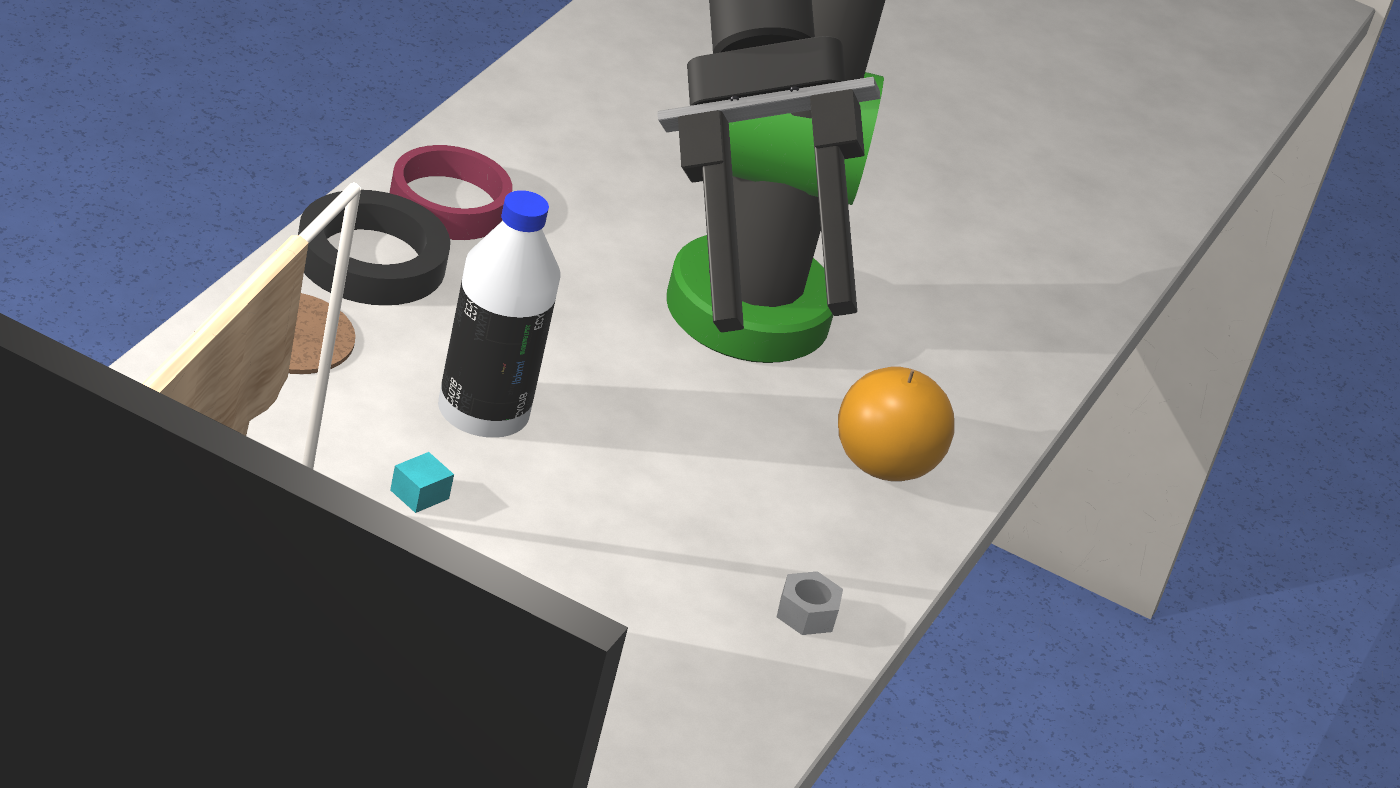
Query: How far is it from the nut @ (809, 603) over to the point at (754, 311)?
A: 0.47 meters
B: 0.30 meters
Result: B
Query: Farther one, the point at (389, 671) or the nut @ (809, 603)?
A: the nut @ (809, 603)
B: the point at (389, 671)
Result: A
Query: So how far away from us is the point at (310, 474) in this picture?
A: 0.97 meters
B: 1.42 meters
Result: B
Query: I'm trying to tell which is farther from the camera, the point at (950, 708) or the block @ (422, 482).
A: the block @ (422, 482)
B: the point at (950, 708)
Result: B
